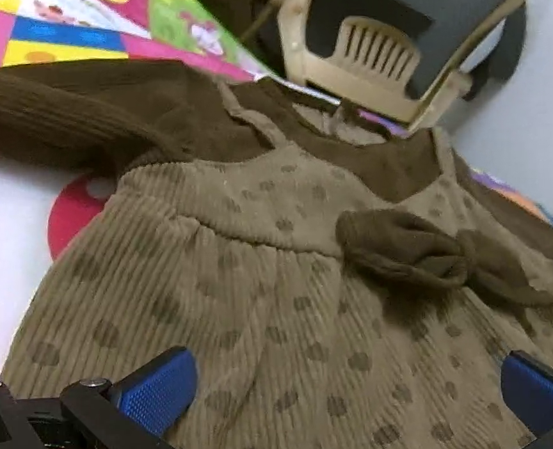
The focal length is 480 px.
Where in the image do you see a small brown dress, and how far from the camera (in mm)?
[295, 302], 185 mm

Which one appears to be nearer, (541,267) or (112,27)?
(541,267)

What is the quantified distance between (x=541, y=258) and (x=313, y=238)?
0.20 meters

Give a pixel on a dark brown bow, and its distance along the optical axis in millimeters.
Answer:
(429, 254), 235 millimeters

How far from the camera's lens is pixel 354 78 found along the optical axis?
0.92 meters

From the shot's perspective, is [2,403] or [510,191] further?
[510,191]

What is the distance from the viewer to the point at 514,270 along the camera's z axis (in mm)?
270

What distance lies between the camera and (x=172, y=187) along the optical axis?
0.19 meters

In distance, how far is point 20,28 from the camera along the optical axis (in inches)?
12.03

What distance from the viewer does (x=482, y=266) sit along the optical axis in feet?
0.84

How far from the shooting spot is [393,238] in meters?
0.23

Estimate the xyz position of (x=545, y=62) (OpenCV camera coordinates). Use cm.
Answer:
(56.8, -36.1, 87.9)

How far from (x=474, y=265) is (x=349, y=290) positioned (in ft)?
0.28

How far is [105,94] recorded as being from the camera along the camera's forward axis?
0.848 ft

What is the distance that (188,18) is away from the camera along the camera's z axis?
29.07 inches

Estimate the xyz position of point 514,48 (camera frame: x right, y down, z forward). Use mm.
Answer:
(521, -405, 936)

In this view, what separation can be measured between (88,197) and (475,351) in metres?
0.19

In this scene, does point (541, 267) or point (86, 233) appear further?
point (541, 267)

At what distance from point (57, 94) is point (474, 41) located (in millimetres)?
986
